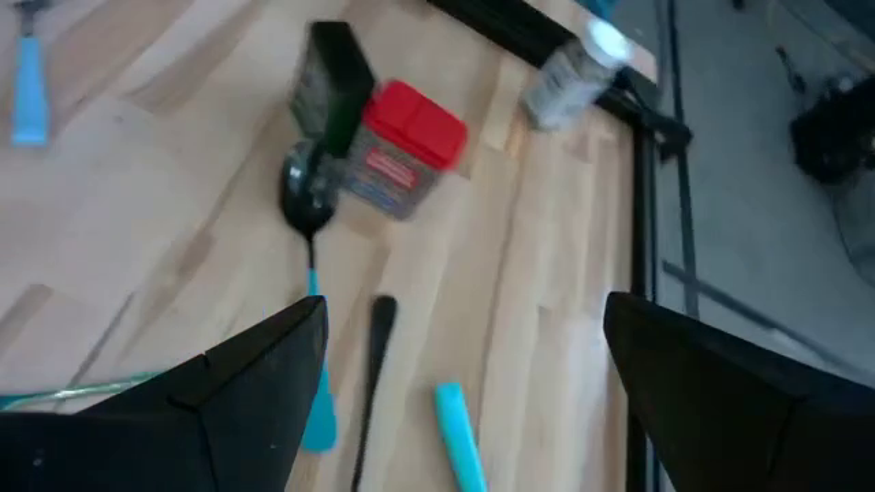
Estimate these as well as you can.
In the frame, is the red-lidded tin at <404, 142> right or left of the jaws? left
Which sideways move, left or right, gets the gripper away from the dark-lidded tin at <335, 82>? right
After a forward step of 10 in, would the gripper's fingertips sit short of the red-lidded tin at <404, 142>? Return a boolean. false
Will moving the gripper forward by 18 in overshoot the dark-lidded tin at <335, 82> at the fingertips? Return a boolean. true
